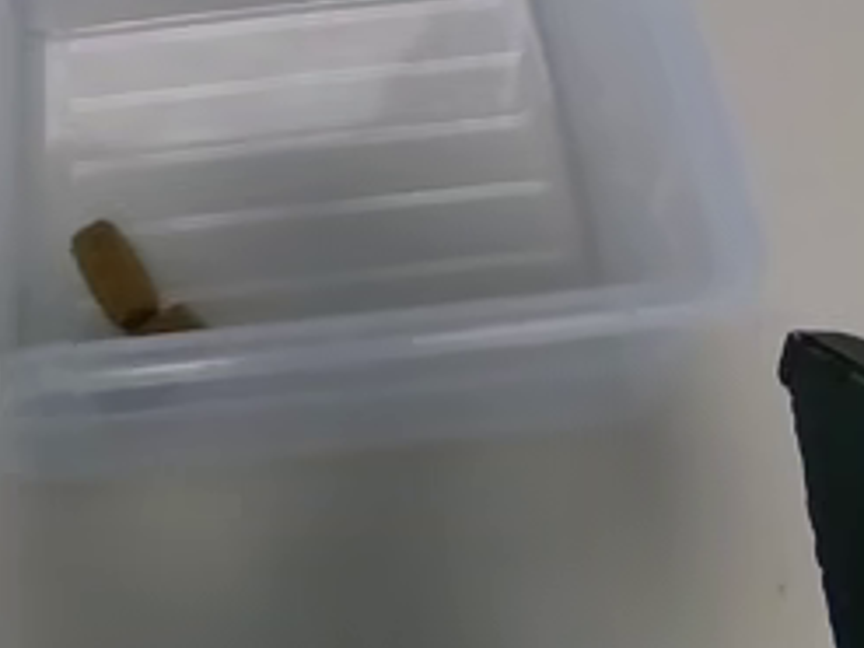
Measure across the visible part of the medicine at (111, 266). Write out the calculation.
Actual span ≈ 1.8 cm
Opposite edges: (91, 226), (143, 330)
Span in the image = sqrt((143 - 91)^2 + (330 - 226)^2) = 116 px
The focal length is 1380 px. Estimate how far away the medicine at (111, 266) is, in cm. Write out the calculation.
Depth = focal length * actual span / span in the image = 1380 * 1.8 / 116 = 21.4 cm
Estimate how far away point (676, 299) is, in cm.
21.0
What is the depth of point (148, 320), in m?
0.21
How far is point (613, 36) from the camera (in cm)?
23.7
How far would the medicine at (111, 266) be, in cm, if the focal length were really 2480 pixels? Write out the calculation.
Depth = focal length * actual span / span in the image = 2480 * 1.8 / 116 = 38.5 cm
